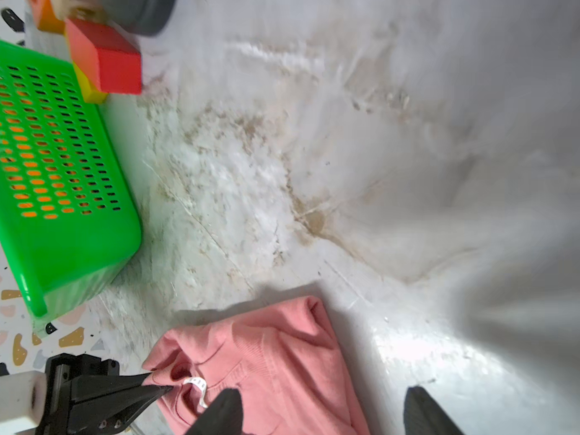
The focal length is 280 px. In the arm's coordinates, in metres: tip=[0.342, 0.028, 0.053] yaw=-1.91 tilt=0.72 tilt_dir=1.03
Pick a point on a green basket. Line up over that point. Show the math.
Green basket: pixel (35, 141)
Where the gripper would land: (388, 337)
Error right in the picture: about -0.302 m
Error up in the picture: about 0.076 m
Picture right, in the arm's axes = (cos(yaw), sin(yaw)) = (cos(-1.91), sin(-1.91)) = (-0.333, -0.943)
Picture up, in the arm's axes = (-sin(yaw), cos(yaw)) = (0.943, -0.333)
Move = error right * picture right + error up * picture up = -0.302 * (-0.333, -0.943) + 0.076 * (0.943, -0.333) = (0.172, 0.259) m
Goal = tip + move = (0.342, 0.028) + (0.172, 0.259) = (0.514, 0.287) m
Length of the move = sqrt(0.172^2 + 0.259^2) = 0.311 m
Lined up to begin with (within 0.02 m)? 0.311 >= 0.02, so no
